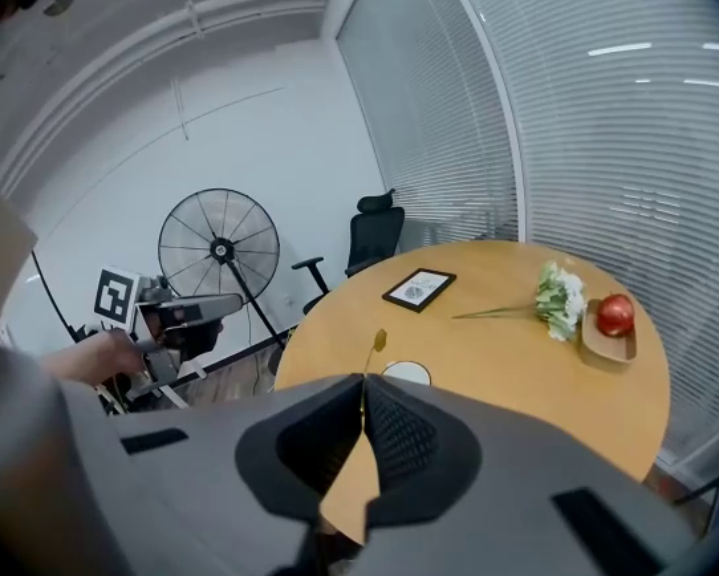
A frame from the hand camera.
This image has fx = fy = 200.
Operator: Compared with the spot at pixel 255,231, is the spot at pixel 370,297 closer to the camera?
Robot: Yes.
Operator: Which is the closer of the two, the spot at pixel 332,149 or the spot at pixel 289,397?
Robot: spot at pixel 289,397
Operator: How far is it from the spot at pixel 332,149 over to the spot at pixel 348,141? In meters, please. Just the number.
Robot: 0.15
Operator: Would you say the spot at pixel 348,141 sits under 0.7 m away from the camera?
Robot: No.
